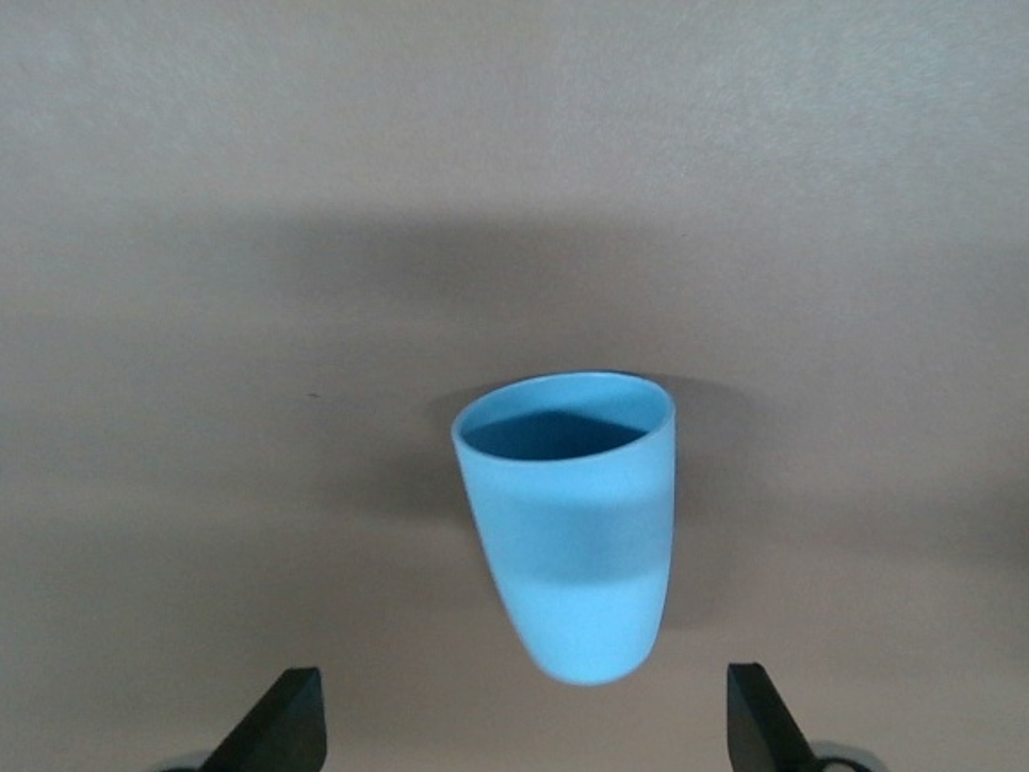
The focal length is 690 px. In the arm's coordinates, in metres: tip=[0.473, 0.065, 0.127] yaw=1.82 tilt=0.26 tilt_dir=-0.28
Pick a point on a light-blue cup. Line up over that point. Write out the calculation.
Light-blue cup: at (557, 568)
Spot straight below the gripper: (567, 531)
Error right in the image ≈ -0.004 m
Error up in the image ≈ -0.016 m
Image right, in the arm's axes = (cos(yaw), sin(yaw)) = (cos(1.82), sin(1.82)) = (-0.247, 0.969)
Image up, in the arm's axes = (-sin(yaw), cos(yaw)) = (-0.969, -0.247)
Move = error right * image right + error up * image up = -0.004 * (-0.247, 0.969) + (-0.016) * (-0.969, -0.247) = (0.016, 0.000) m
Goal = tip + move = (0.473, 0.065) + (0.016, 0.000) = (0.489, 0.065) m
Length of the move = sqrt(0.016^2 + 0.000^2) = 0.016 m
Lined up to begin with (within 0.02 m)? 0.016 < 0.02, so yes
